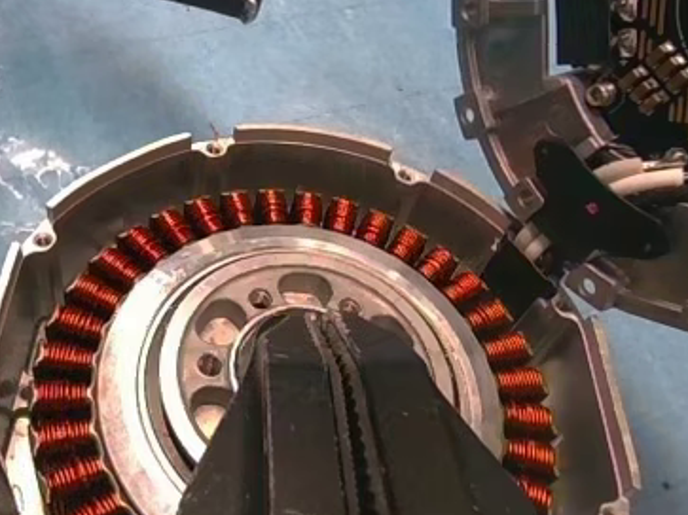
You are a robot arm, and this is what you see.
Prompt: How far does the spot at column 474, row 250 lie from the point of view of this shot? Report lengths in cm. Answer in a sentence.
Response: The depth of the spot at column 474, row 250 is 13.7 centimetres.

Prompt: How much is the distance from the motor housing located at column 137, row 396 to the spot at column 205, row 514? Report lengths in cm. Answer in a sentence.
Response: The motor housing located at column 137, row 396 and the spot at column 205, row 514 sit about 4.6 centimetres from each other.

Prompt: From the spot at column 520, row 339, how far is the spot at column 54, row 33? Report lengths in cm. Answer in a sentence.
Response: The Euclidean distance from the spot at column 520, row 339 to the spot at column 54, row 33 measures 14.0 centimetres.

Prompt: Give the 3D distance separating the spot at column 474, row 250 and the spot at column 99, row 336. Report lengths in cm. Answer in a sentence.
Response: From the spot at column 474, row 250 to the spot at column 99, row 336 it is 6.7 centimetres.

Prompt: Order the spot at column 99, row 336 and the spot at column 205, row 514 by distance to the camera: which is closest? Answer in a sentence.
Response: For the spot at column 99, row 336 versus the spot at column 205, row 514, closer to the camera is the spot at column 205, row 514.

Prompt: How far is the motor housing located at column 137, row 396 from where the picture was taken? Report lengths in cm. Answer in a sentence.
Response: The estimated depth of the motor housing located at column 137, row 396 from the camera is 10.5 centimetres.

